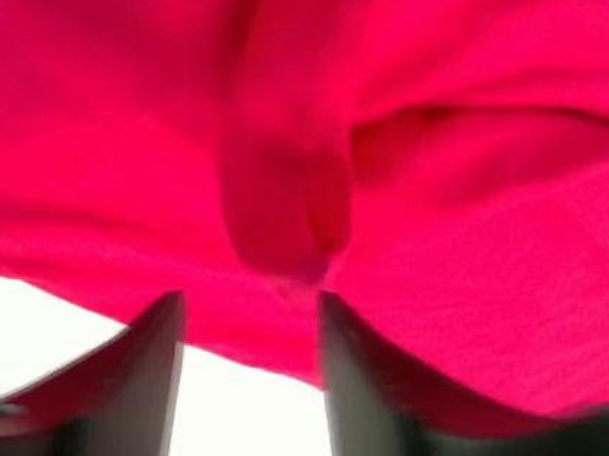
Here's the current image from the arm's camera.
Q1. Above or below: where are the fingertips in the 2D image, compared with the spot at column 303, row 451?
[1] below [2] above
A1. 2

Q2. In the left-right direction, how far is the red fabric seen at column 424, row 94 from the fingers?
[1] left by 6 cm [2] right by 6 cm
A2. 2

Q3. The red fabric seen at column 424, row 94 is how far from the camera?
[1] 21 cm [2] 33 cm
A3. 1

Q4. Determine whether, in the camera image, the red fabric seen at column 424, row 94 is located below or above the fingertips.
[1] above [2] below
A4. 1

